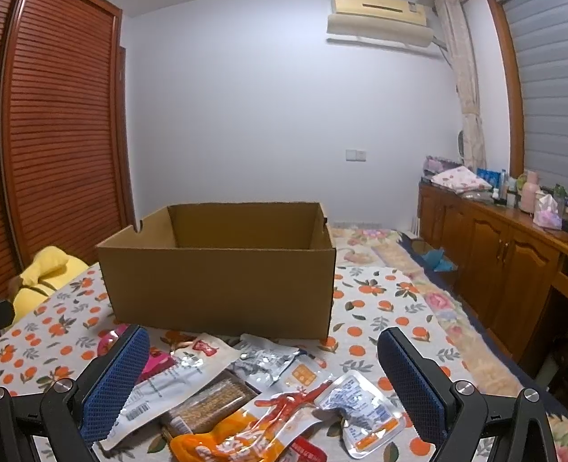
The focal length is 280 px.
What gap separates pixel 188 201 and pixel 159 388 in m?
2.229

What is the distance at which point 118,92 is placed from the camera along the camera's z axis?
115.3cm

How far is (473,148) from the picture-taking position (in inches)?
64.87

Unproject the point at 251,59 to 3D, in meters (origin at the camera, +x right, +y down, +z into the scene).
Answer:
(-0.234, -1.384, 1.918)

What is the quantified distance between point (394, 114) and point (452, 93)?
2.216 ft

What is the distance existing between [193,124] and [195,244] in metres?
1.882

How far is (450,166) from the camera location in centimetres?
182.8

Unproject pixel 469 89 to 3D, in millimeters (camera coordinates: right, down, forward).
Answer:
(1429, -1088, 1550)

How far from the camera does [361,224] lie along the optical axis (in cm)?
232.7

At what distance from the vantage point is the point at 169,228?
520 mm

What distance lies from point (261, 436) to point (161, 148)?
2.389 m

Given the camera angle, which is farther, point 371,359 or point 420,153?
point 420,153

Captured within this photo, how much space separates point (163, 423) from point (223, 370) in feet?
0.275

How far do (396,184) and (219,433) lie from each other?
2.334 m

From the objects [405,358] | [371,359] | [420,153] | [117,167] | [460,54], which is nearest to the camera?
[405,358]

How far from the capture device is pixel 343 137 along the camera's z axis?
2105mm

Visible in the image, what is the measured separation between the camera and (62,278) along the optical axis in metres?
0.599

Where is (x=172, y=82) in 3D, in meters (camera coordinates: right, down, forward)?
(-0.914, -1.275, 1.971)

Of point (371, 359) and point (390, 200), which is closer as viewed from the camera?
point (371, 359)

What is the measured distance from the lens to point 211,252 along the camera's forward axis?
29.0 centimetres

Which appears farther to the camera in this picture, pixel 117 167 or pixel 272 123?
pixel 272 123

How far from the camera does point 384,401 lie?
0.224 metres

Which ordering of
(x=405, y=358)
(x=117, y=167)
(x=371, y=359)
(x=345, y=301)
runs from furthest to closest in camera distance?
(x=117, y=167) > (x=345, y=301) > (x=371, y=359) > (x=405, y=358)
